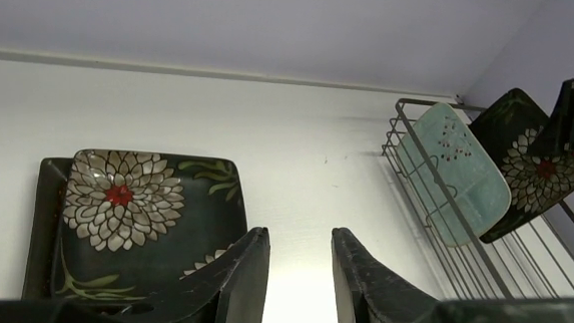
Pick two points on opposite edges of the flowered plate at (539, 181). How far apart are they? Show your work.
True size ≈ 17.7 cm
Edges: (471, 122), (541, 213)
Size in the image = √((541 − 471)² + (213 − 122)²) = 115 px
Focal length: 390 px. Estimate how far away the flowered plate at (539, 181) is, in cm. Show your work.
Depth = focal length × true size / size in the image = 390 × 17.7 / 115 = 60.0 cm
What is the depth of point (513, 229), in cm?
58.2
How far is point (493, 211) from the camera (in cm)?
53.1
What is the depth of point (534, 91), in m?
0.848
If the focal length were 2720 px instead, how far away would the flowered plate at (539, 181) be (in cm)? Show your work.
Depth = focal length × true size / size in the image = 2720 × 17.7 / 115 = 418.6 cm
